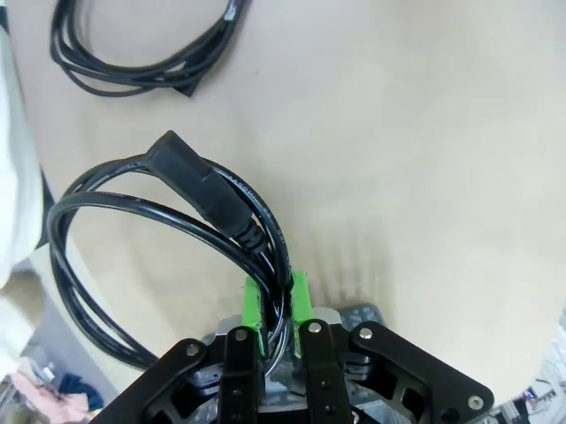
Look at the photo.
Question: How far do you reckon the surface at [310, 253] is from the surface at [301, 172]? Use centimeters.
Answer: 7.8

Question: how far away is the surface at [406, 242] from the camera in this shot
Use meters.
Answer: 0.290

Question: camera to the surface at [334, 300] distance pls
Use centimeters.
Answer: 31.6

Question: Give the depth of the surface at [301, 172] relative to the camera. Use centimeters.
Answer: 26.2

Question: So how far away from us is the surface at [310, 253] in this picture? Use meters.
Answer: 0.293

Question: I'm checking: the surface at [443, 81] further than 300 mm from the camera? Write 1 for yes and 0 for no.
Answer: 0

